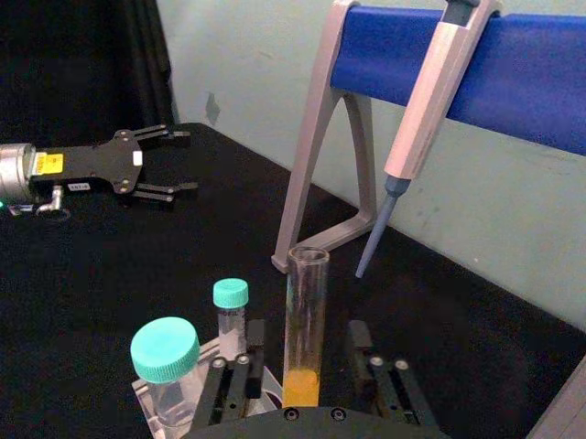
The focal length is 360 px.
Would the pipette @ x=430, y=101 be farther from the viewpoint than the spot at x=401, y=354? no
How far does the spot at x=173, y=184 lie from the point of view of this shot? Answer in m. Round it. 0.60 meters
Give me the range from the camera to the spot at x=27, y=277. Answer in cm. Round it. 40 centimeters
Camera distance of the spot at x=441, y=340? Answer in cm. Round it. 34 centimeters
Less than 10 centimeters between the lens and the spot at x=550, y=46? no
